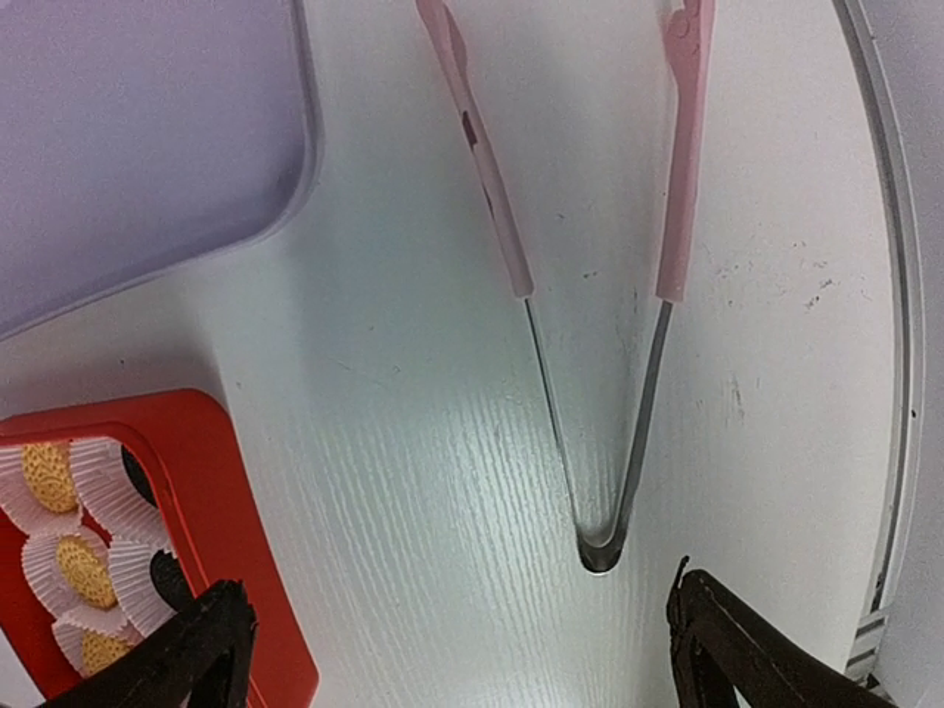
Input: If the picture were flipped upside down, would the yellow cookie at pixel 103,649 be below the golden cookie at pixel 47,475?
Output: no
Input: If someone wants to set a spoon beside the golden cookie at pixel 47,475 on the side opposite the gripper, which side, left or right, in the camera's view should they use?
Output: left
Input: Moving sideways, through which edge could the golden cookie at pixel 47,475 leave the frame only after the longer trip: left or right?
Output: right
Input: Does the yellow cookie at pixel 103,649 appear somewhere other than left of the photo's centre?
Output: no
